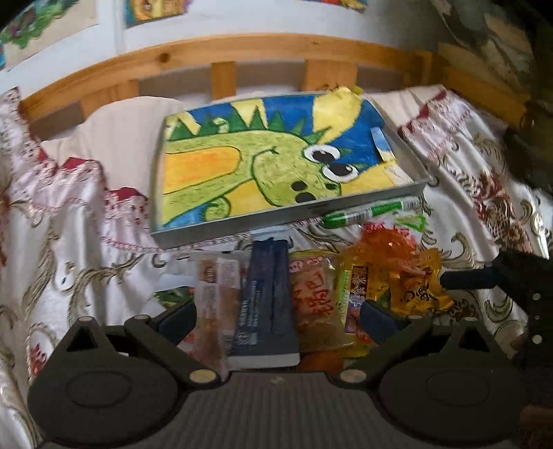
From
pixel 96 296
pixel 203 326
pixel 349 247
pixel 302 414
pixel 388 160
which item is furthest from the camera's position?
pixel 388 160

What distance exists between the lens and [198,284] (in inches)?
8.03

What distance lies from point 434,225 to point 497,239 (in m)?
0.104

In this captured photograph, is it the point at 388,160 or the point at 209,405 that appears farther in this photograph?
the point at 388,160

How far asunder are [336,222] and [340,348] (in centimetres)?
14.5

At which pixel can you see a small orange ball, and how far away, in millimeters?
(321, 361), 173 millimeters

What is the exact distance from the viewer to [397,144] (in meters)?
0.344

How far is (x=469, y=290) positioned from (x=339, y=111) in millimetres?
366

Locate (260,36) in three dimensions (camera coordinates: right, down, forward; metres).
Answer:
(-0.032, -0.369, 0.356)

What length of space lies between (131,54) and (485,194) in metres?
0.621

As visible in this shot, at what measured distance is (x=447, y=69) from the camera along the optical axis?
0.437 metres

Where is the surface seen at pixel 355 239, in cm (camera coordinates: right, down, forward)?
(8.7, 0.0, 28.0)

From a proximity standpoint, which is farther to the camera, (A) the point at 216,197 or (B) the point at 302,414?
(A) the point at 216,197

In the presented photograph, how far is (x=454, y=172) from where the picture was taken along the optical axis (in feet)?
1.070

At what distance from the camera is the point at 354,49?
1.345 ft

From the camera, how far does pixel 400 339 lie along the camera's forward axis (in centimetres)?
7.8

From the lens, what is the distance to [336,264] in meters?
0.252

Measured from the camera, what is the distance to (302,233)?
29.2cm

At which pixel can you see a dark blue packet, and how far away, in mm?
(266, 304), 187 mm

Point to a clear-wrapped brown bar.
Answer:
(214, 304)
